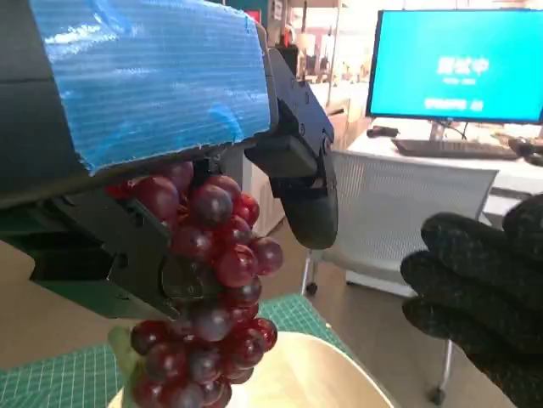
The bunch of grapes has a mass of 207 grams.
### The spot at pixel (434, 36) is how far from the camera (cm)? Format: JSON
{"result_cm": 119.9}

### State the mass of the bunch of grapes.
The bunch of grapes has a mass of 207 grams.

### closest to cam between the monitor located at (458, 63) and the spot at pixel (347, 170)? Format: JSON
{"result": "spot at pixel (347, 170)"}

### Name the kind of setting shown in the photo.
An office or lab

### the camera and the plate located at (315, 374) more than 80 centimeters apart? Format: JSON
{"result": false}

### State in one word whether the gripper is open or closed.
Open

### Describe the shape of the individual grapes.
The individual grapes are round.

